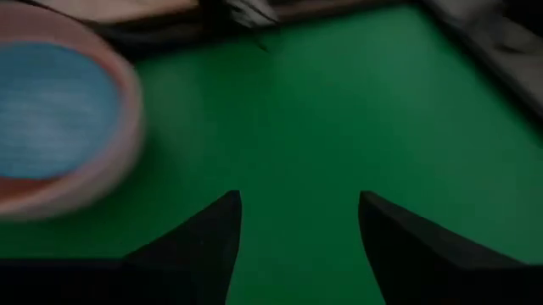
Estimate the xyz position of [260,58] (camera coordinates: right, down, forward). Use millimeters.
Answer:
(-17, -138, 399)

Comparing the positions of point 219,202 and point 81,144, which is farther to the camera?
point 81,144

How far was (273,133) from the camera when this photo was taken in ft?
1.121

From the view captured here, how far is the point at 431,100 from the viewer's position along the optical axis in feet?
1.253

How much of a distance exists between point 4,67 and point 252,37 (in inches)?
11.38

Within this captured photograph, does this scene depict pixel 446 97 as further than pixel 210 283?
Yes

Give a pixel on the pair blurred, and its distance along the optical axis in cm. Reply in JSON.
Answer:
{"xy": [53, 119], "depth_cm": 23.3}

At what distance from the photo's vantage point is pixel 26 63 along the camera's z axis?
23.4cm

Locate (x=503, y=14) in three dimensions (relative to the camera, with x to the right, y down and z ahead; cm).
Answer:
(38.6, -23.2, 45.6)

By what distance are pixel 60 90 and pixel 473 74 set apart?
0.520 metres

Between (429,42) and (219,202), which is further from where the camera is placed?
(429,42)

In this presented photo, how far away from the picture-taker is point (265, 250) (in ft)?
0.911

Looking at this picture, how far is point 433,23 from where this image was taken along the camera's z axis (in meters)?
0.460

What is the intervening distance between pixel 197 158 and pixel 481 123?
1.234 ft

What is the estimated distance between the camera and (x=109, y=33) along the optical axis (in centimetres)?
37.4

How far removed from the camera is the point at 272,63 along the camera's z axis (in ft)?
1.298

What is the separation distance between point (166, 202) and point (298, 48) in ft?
0.935

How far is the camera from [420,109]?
0.373 metres
